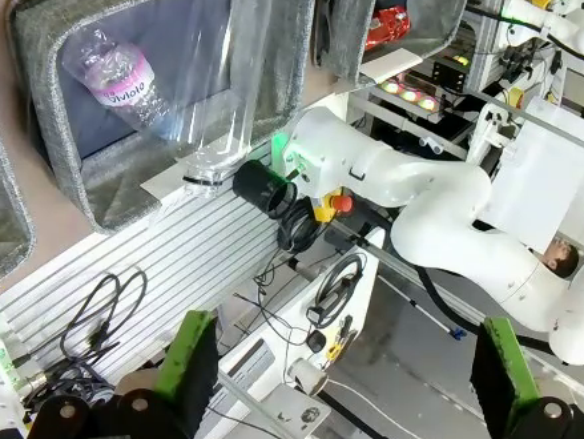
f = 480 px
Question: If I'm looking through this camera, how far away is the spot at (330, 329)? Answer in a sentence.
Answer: The spot at (330, 329) appears at a camera distance of 1.59 metres.

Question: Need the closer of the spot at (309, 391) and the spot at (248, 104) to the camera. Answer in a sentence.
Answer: Of the spot at (309, 391) and the spot at (248, 104), the shallower in depth is the spot at (248, 104).

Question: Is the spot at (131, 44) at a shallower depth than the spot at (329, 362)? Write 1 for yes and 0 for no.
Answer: 1

